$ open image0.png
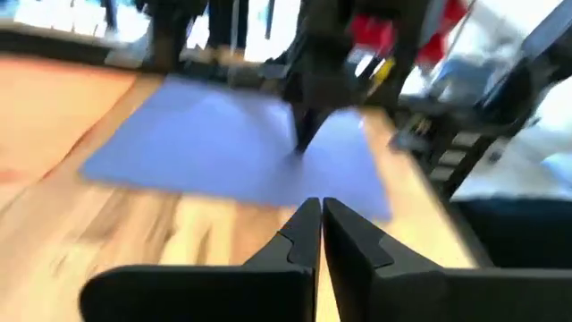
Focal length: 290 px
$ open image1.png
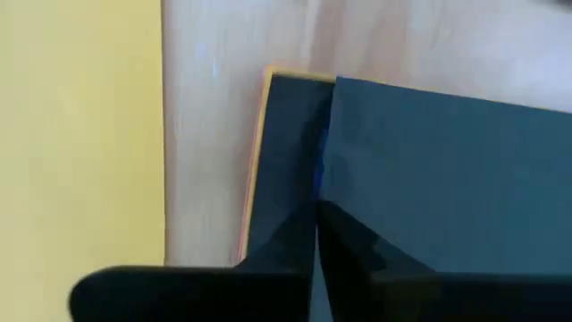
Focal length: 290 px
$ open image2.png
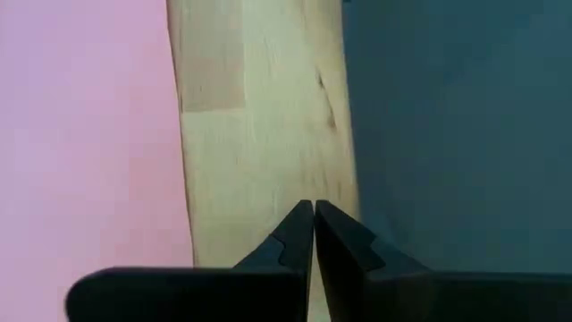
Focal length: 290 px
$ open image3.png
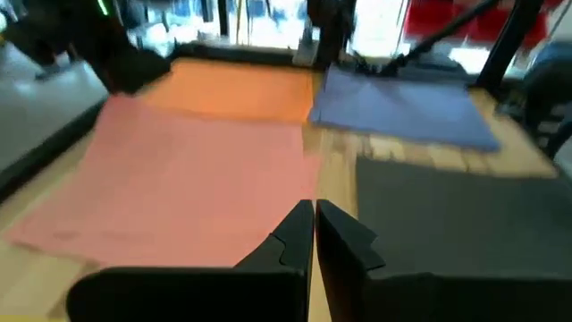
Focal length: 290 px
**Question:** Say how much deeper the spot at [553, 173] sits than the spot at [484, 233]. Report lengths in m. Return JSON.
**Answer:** {"estimate_m": 0.095}

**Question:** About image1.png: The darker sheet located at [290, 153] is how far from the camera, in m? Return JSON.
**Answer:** {"estimate_m": 0.117}

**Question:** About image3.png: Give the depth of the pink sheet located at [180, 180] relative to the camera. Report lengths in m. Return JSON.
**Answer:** {"estimate_m": 0.355}

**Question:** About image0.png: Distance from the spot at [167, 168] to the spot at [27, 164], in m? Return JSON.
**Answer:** {"estimate_m": 0.123}

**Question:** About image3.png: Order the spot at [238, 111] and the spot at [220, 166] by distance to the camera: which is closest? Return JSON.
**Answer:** {"estimate": "spot at [220, 166]"}

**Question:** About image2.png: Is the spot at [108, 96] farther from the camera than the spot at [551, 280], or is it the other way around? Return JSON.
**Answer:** {"estimate": "spot at [108, 96]"}

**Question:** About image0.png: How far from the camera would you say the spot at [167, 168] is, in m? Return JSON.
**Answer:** {"estimate_m": 0.301}

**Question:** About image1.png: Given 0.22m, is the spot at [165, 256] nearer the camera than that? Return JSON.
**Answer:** {"estimate": true}

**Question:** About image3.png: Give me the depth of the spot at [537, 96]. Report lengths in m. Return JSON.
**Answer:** {"estimate_m": 0.631}

